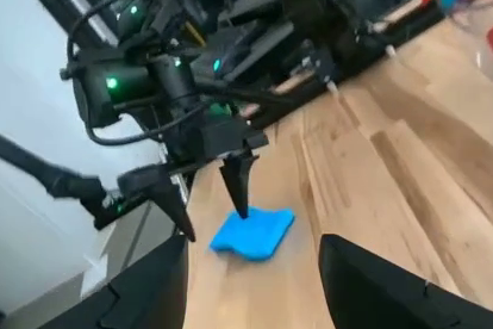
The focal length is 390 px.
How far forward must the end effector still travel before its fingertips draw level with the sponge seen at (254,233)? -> 30.6 centimeters
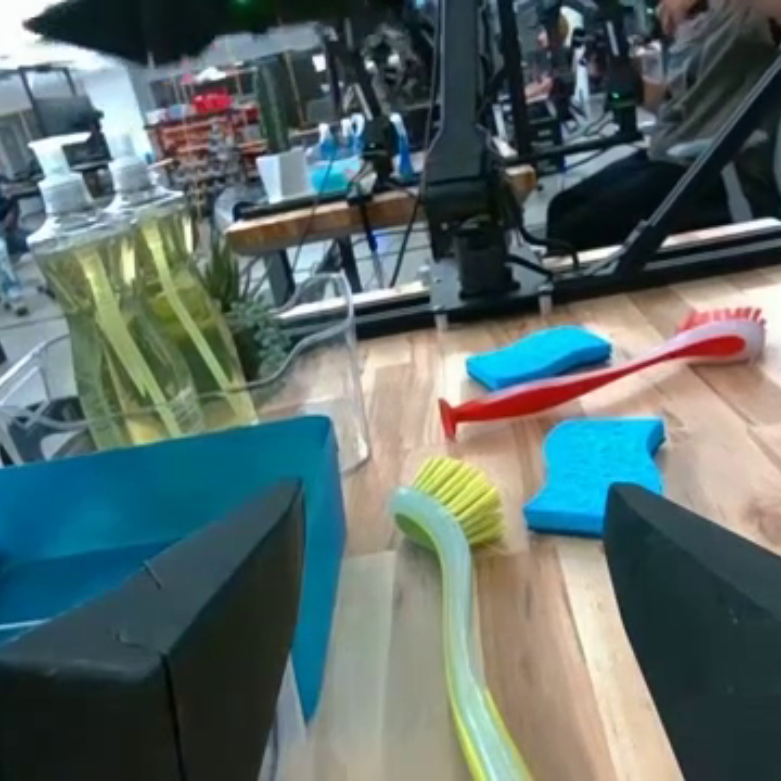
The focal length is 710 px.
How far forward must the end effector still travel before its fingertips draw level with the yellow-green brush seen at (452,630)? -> 17.2 centimeters
